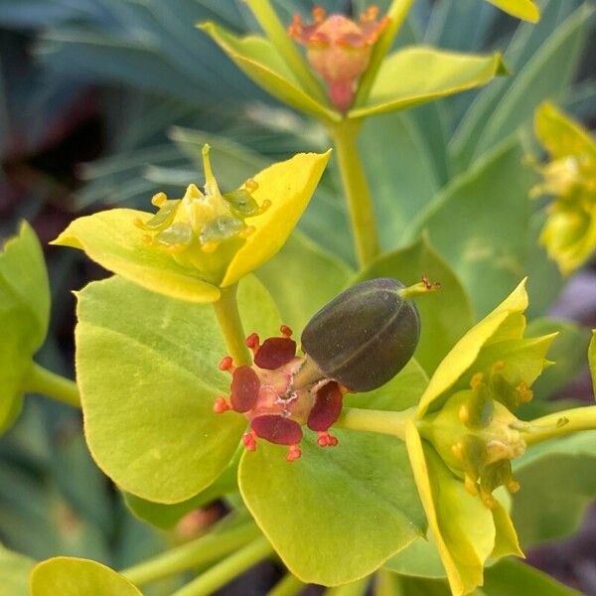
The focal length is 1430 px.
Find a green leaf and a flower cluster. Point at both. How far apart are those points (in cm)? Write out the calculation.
Green leaf: pixel (159, 386), depth ≈ 8.3 cm
Flower cluster: pixel (204, 223), depth ≈ 7.6 cm
Difference across the image ≈ 1.0 cm
Depth difference = 8.3 − 7.6 = 0.7 cm
Total distance = √(difference across the image² + depth difference²) = √(1.0² + 0.7²) = 1.2 cm
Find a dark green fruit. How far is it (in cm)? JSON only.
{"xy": [364, 335], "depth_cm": 7.9}
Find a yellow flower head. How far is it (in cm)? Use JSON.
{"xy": [202, 229], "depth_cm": 7.6}
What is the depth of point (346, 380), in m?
0.080
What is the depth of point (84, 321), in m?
0.082
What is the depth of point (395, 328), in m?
0.078
